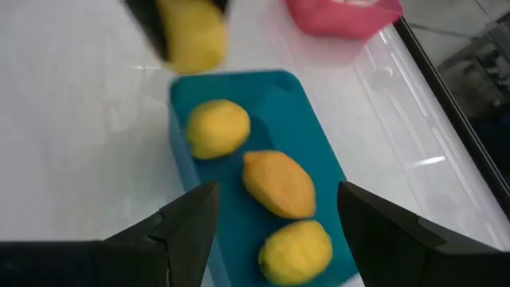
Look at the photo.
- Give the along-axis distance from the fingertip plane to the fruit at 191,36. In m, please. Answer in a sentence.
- Ignoring sideways offset, the fruit at 191,36 is ahead of the fingertips along the gripper's pointing direction by 0.084 m.
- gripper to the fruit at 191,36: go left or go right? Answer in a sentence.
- Measured against the claw, the fruit at 191,36 lies left.
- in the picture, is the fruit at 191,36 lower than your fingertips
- No.
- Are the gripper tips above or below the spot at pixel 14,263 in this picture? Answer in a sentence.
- In the picture, the gripper tips are above the spot at pixel 14,263.
